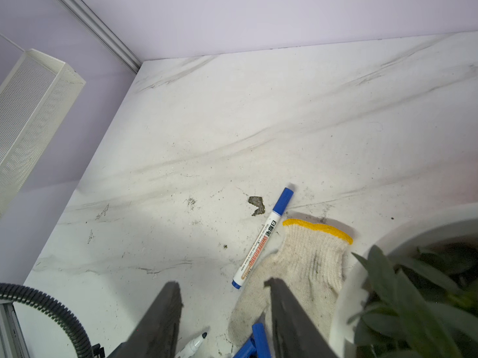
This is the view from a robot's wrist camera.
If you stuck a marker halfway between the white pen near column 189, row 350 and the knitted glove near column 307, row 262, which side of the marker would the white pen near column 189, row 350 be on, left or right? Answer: left
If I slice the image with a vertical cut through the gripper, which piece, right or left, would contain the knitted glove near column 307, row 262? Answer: right
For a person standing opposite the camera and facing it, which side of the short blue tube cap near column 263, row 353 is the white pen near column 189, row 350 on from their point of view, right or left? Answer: right
